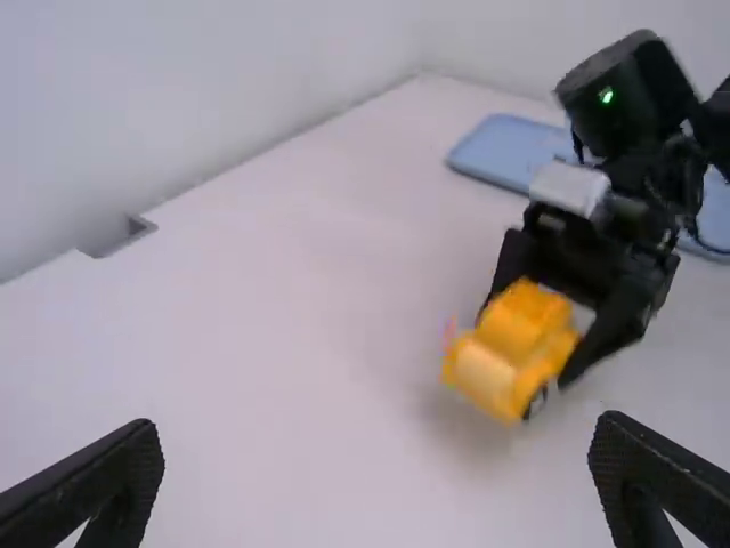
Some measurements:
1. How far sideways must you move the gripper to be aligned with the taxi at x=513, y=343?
Just about 7.9 centimetres right.
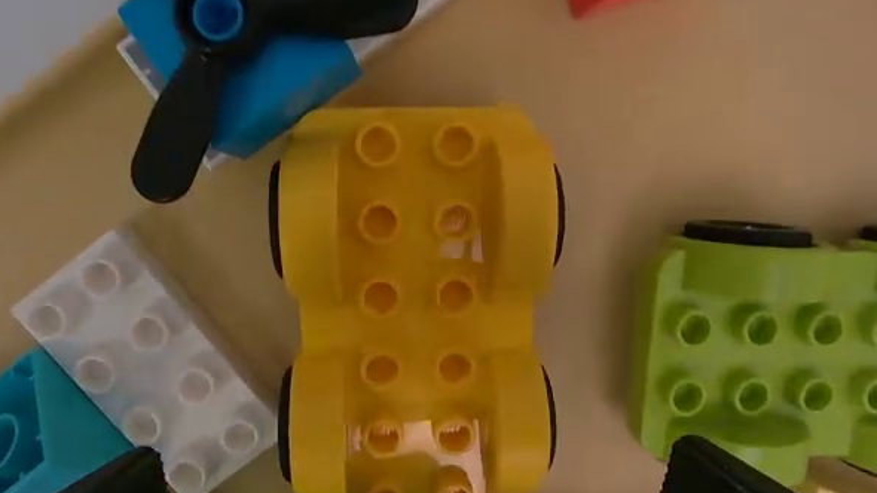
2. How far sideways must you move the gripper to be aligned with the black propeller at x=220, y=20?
Just about 3.5 centimetres left.
